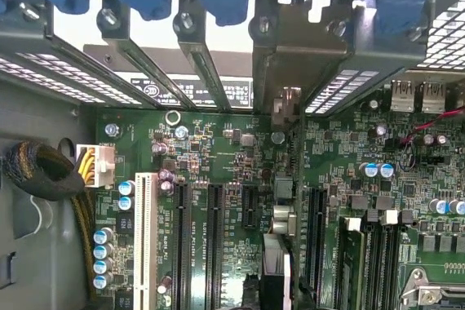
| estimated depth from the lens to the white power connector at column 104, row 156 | 179 mm |
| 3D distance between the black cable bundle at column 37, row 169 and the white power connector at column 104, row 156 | 47 mm |
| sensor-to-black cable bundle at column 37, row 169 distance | 134 mm |
